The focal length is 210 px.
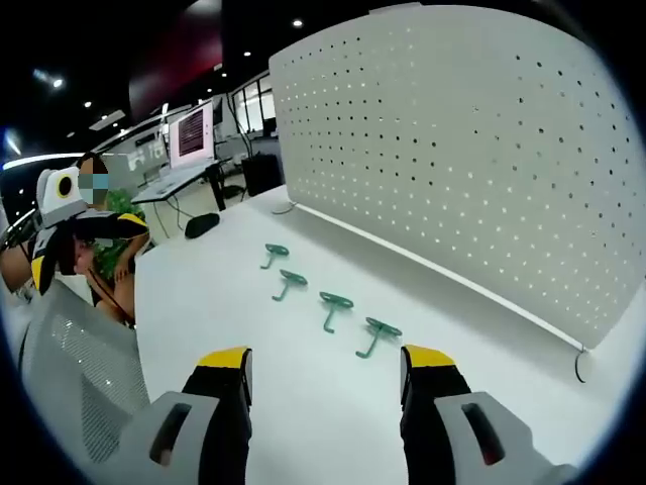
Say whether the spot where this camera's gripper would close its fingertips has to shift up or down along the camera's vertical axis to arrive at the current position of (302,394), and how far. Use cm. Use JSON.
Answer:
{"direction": "down", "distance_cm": 8.5}

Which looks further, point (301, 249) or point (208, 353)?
point (301, 249)

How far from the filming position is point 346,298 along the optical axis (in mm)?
269

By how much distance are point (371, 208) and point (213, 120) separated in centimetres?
63.8

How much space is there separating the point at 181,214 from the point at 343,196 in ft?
10.732

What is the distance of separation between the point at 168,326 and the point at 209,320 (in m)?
0.078

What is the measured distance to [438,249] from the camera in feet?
0.904

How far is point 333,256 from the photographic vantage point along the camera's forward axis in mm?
343

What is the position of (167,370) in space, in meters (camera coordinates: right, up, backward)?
(-0.202, -0.153, -0.181)

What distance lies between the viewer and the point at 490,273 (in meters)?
0.223

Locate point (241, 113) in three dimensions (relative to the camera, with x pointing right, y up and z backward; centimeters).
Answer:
(-238.5, 384.2, -478.7)

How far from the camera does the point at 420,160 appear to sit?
233mm

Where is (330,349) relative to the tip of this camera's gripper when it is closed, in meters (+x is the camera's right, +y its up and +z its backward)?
(-0.007, -0.051, -0.085)

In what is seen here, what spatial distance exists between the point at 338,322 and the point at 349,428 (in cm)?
12.5

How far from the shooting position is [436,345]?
19.8 centimetres

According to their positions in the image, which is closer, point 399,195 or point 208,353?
point 208,353

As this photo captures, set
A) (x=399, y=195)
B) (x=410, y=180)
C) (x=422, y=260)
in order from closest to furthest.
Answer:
(x=410, y=180)
(x=399, y=195)
(x=422, y=260)

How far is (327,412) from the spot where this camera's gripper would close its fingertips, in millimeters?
99

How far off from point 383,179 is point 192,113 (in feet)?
2.536

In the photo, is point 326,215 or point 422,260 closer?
point 422,260

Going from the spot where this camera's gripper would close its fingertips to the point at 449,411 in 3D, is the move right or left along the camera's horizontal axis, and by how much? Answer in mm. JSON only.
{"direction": "right", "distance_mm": 24}

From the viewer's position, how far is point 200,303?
0.275m

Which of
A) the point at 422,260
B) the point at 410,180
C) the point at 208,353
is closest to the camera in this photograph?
the point at 208,353

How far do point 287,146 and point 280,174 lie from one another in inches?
86.74

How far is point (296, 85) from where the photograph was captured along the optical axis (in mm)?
306

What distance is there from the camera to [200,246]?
16.02 inches

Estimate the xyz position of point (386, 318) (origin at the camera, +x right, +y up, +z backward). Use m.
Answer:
(0.071, -0.082, -0.238)
